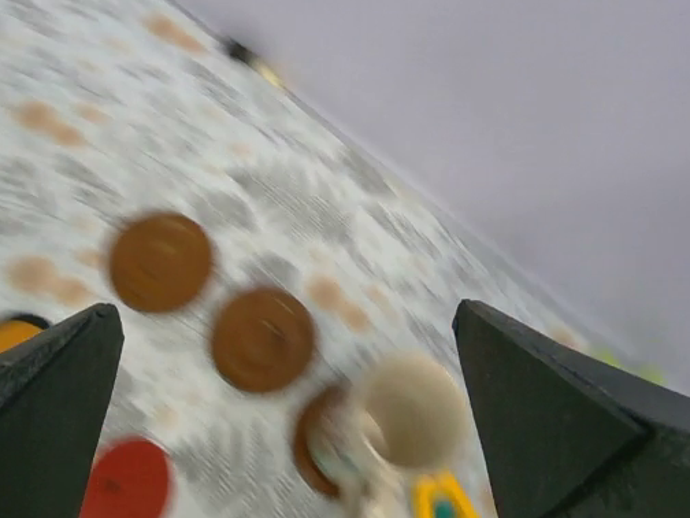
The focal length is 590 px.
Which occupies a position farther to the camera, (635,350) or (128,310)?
(635,350)

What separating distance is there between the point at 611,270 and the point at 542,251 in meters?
0.073

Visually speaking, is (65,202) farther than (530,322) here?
No

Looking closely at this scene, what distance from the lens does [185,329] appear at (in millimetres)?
550

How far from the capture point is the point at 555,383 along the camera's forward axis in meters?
0.098

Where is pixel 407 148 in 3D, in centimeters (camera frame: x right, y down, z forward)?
(7.2, -13.0, 70.3)

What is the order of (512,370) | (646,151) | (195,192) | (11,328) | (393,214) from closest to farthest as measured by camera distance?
(512,370) < (11,328) < (646,151) < (195,192) < (393,214)

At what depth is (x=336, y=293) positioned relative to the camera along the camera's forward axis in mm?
625

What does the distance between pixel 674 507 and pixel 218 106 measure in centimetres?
66.2

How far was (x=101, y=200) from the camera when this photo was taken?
0.572m

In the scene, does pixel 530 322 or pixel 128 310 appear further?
pixel 530 322

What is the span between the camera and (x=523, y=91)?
577 millimetres

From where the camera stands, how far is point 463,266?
701 millimetres

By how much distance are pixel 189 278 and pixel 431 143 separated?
313 millimetres

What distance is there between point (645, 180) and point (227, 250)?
1.331ft

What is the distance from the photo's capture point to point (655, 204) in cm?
59.0

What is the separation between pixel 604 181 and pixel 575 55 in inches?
5.31

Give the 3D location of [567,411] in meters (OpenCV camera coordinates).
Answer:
(0.034, 0.023, 0.094)

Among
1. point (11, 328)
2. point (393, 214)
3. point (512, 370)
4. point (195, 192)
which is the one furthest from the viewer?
point (393, 214)

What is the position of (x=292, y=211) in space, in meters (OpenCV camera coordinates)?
(-0.059, -0.052, 0.648)

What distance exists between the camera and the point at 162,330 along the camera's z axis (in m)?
0.541

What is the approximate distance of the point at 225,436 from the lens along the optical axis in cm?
52.4

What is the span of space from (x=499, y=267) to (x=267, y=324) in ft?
0.978
